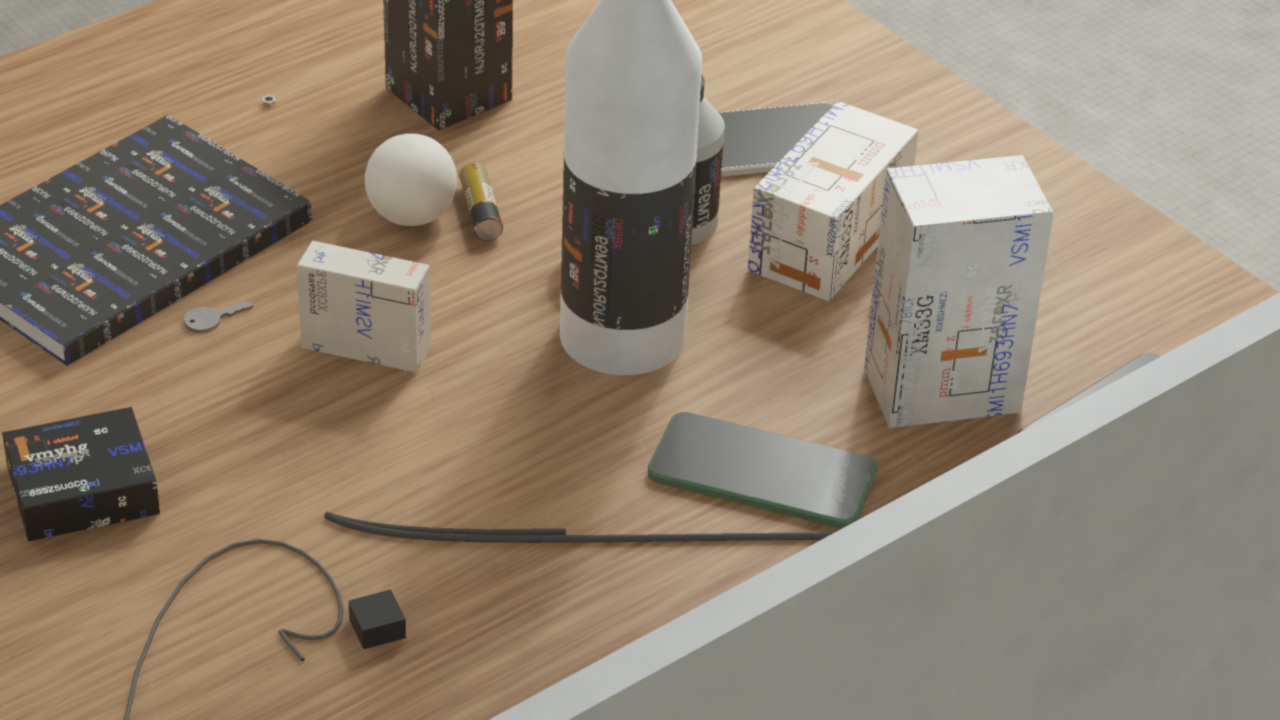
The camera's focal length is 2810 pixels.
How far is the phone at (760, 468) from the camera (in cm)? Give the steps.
Actual size ≈ 14.2 cm
Opposite edges: (659, 443), (867, 495)
Apparent size = √((867 − 659)² + (495 − 443)²) = 214 px
Depth = focal length × actual size / apparent size = 2810 × 14.2 / 214 = 186.5 cm
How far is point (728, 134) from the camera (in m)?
2.14
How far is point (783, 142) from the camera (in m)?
2.13
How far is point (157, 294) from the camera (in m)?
1.96
